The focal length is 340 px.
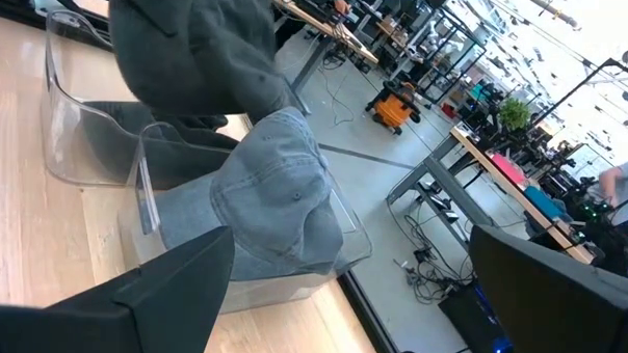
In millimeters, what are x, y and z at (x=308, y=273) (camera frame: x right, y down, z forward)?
(-6, 96, 329)

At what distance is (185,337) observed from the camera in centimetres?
7.7

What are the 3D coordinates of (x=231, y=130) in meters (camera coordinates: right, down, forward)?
(-0.144, -0.081, 0.591)

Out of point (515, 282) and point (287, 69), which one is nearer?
point (515, 282)

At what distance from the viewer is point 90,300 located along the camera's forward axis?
0.061m

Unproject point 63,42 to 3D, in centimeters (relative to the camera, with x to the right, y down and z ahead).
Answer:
(-36.1, -19.4, 48.7)

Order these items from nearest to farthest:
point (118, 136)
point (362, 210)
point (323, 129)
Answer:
point (118, 136) < point (362, 210) < point (323, 129)

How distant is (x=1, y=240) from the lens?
0.276m

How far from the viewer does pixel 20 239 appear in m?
0.284

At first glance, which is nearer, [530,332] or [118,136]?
[530,332]

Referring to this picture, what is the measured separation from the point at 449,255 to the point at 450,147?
85.7 centimetres

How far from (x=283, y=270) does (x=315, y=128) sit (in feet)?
8.528

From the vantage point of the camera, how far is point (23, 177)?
321 mm

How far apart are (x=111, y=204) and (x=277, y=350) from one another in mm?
236

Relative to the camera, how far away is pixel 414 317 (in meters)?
1.933

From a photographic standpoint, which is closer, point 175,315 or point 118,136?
point 175,315

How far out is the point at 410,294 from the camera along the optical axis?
6.776 ft

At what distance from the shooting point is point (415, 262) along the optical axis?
2.374m

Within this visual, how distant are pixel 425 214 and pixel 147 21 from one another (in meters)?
2.896

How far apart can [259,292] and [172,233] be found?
0.103 metres

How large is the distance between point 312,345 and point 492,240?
0.349 metres

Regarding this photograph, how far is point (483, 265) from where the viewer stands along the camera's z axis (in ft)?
0.316

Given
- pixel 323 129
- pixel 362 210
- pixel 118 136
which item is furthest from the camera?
pixel 323 129
